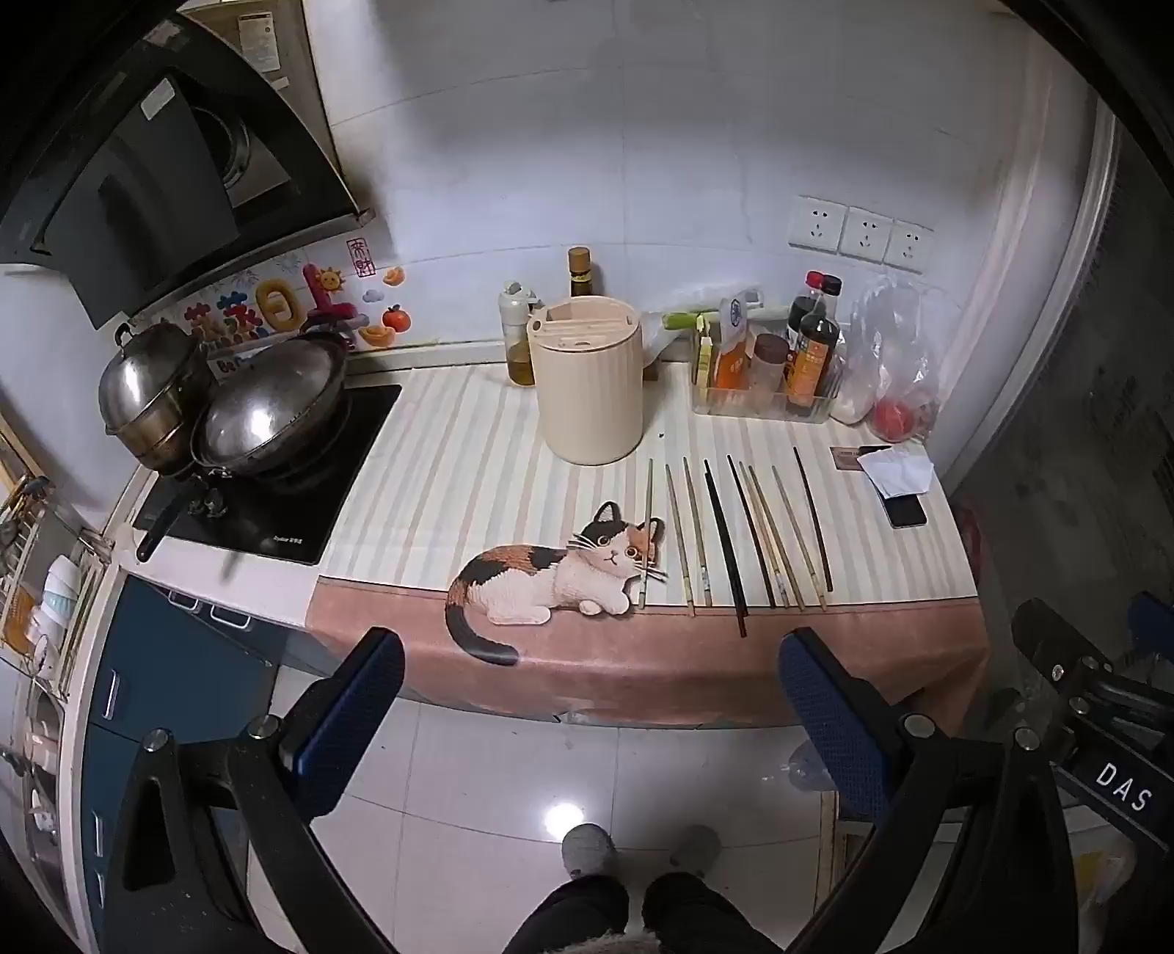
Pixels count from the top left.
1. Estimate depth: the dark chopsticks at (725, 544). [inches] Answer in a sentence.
The dark chopsticks at (725, 544) has a depth from the camera of 22.1 in.
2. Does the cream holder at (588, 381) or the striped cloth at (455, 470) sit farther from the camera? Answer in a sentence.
Of the two, the cream holder at (588, 381) and the striped cloth at (455, 470), the farther is the striped cloth.
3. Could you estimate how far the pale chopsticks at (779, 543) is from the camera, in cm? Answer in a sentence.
The estimated depth of the pale chopsticks at (779, 543) from the camera is 55.7 cm.
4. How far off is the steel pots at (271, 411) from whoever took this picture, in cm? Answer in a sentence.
In this image, the depth of the steel pots at (271, 411) is roughly 57.8 cm.
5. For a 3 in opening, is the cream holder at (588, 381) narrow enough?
no
